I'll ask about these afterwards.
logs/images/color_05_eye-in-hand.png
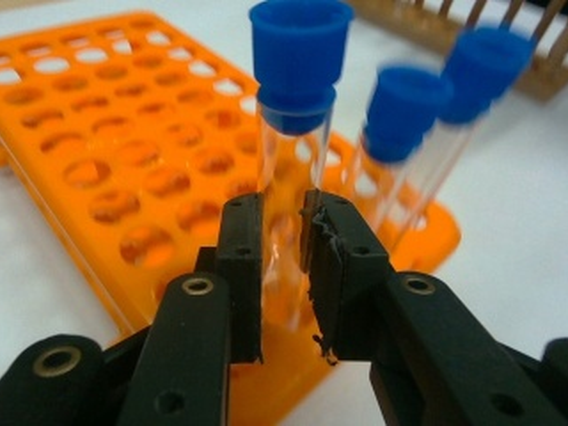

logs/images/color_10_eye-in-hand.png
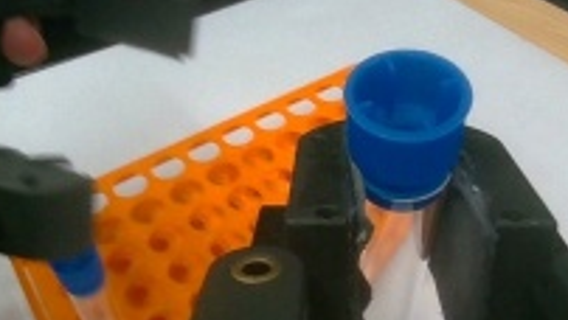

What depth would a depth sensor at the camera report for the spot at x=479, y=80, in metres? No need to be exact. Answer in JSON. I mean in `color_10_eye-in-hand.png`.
{"estimate_m": 0.47}
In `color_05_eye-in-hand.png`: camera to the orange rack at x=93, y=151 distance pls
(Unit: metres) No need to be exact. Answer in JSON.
{"estimate_m": 0.15}
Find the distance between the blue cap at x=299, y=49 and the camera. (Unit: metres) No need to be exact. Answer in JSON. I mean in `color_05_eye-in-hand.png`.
{"estimate_m": 0.05}
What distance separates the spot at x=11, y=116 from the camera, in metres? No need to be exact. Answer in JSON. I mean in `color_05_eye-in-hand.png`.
{"estimate_m": 0.16}
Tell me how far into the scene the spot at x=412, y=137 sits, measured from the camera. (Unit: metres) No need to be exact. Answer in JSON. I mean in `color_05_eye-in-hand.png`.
{"estimate_m": 0.09}
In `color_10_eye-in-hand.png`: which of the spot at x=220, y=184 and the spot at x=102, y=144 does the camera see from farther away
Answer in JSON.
{"estimate": "spot at x=102, y=144"}
